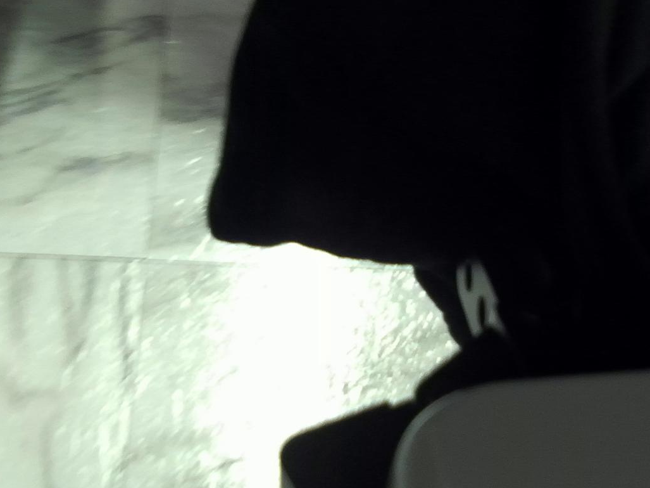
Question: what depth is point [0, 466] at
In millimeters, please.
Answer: Roughly 267 mm.

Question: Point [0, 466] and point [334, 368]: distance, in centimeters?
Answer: Straight line: 14.6 cm.

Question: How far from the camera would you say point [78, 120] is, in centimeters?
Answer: That's 24.3 cm.

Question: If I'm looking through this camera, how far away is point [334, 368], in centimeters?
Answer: About 31.9 cm from the camera.

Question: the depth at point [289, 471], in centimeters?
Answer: 9.5 cm or so.

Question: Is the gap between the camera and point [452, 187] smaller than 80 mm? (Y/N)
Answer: N

